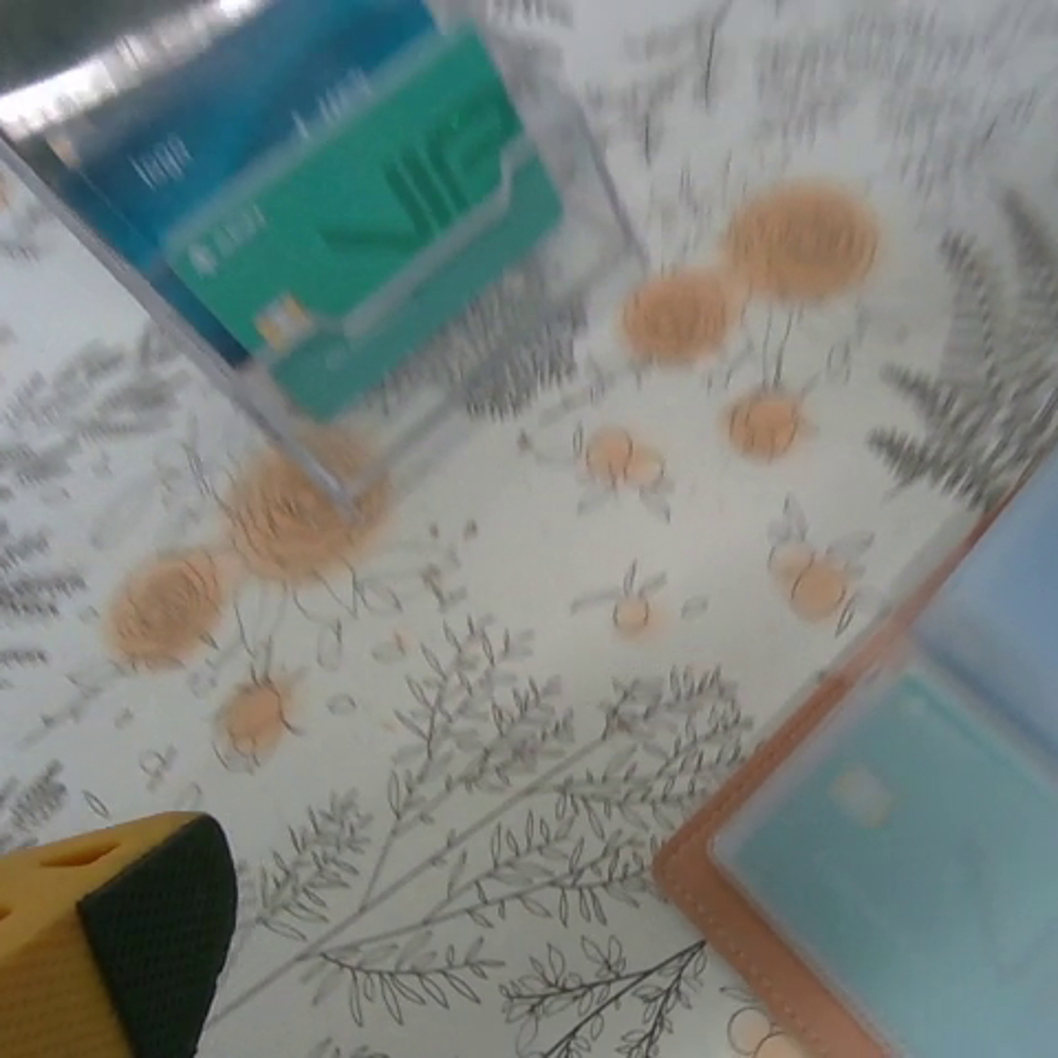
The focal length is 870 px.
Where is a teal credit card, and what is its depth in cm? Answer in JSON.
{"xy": [351, 243], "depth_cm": 20.2}
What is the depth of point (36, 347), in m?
0.246
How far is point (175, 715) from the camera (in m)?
0.202
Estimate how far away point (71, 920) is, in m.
0.071
